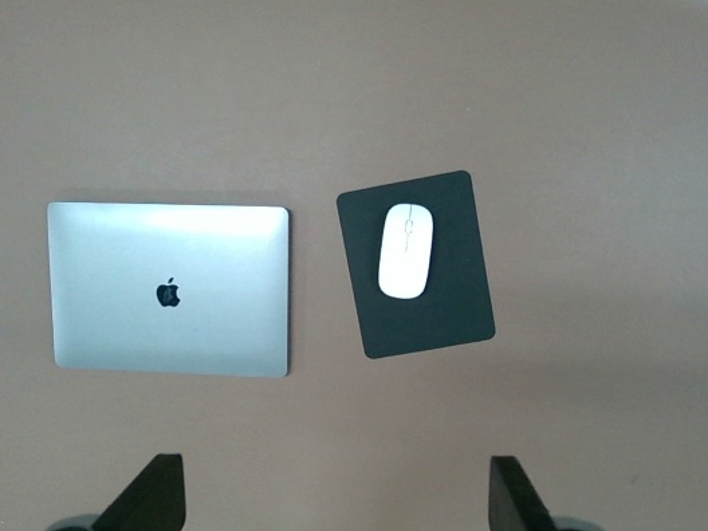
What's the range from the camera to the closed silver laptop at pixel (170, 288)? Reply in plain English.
Approximately 25.6 inches.
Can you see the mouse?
Yes
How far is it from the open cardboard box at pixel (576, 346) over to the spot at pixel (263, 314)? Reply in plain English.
There isn't an open cardboard box in this view.
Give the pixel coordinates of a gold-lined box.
I don't see a gold-lined box.
